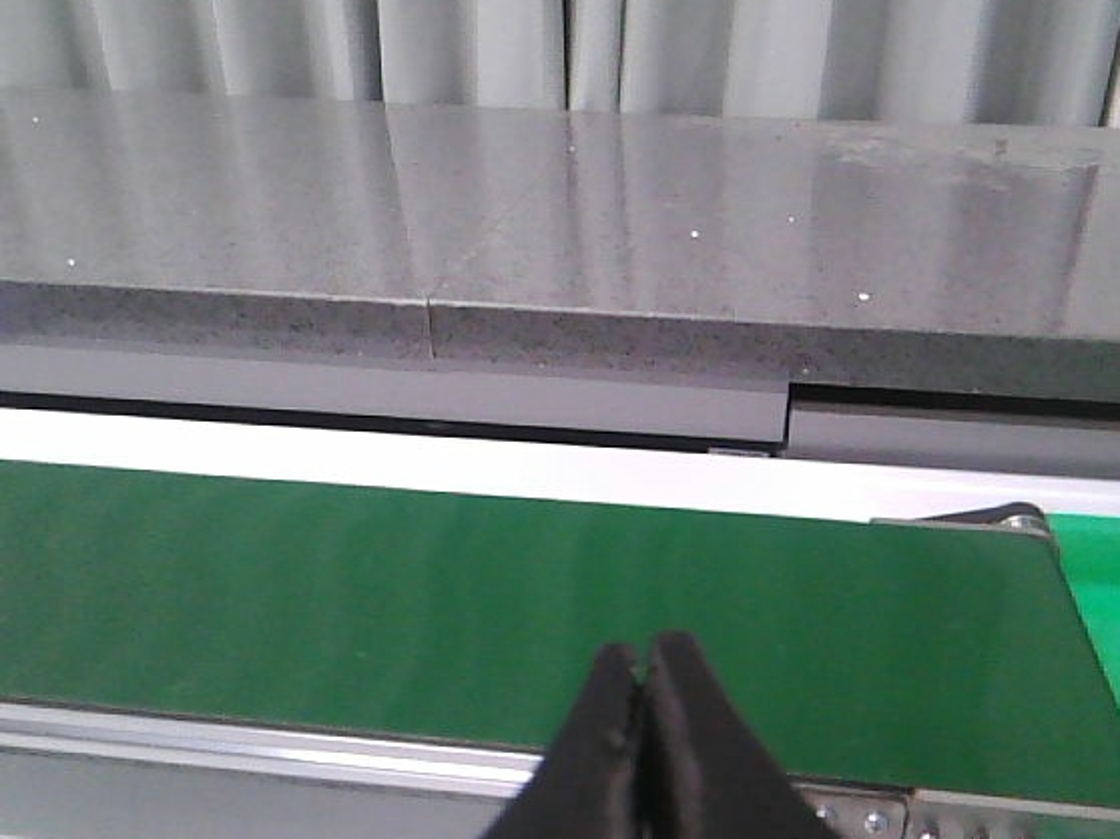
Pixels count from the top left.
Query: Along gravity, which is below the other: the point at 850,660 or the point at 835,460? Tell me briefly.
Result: The point at 835,460 is lower.
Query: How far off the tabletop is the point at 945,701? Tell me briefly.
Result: Its height is 6.8 cm.
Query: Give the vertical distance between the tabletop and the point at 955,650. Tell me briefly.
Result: Its height is 6.8 cm.
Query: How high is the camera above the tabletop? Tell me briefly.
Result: The camera is at 31.0 cm.
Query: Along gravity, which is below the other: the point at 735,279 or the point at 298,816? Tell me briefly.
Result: The point at 298,816 is lower.
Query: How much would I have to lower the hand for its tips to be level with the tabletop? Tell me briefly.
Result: The tips are 22.4 cm up.
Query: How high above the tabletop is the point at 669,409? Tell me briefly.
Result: Its height is 2.7 cm.
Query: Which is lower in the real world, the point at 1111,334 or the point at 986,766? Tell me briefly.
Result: It's the point at 986,766.
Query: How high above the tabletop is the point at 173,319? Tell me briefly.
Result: Its height is 7.7 cm.
